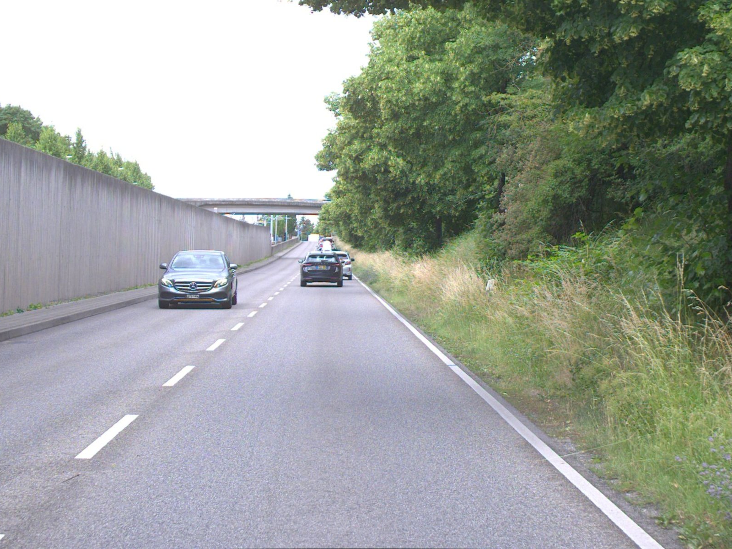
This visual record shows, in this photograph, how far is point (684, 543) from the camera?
8.35 m

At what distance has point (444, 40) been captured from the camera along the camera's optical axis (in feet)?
116

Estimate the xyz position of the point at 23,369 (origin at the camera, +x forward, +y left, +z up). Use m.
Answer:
(19.03, 4.17, -1.15)

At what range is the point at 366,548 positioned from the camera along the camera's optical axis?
8110 mm

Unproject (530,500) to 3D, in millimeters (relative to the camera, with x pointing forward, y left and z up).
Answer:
(9688, -1013, -1385)

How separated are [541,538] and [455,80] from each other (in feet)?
85.7

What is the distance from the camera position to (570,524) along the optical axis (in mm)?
8868

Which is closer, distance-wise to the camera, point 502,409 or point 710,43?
point 710,43

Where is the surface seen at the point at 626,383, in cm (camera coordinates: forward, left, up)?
(1253, -207, -86)

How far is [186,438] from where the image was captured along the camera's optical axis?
12594 millimetres

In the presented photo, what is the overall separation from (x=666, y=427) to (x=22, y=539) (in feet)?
16.6

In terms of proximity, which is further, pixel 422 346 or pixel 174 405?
pixel 422 346

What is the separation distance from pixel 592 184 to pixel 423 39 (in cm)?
769

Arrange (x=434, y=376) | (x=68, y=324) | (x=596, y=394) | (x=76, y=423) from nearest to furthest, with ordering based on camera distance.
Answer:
1. (x=76, y=423)
2. (x=596, y=394)
3. (x=434, y=376)
4. (x=68, y=324)

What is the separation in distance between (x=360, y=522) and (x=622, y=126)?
6.23 meters

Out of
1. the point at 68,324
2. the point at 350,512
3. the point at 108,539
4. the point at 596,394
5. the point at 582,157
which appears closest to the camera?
the point at 108,539

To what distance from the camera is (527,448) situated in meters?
12.2

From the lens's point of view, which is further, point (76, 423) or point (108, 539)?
point (76, 423)

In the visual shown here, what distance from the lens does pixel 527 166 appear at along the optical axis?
34262 millimetres

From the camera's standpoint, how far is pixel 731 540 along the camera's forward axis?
26.7 feet

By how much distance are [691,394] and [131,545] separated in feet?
15.6

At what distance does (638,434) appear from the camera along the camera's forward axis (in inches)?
469

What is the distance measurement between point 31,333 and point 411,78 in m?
11.3
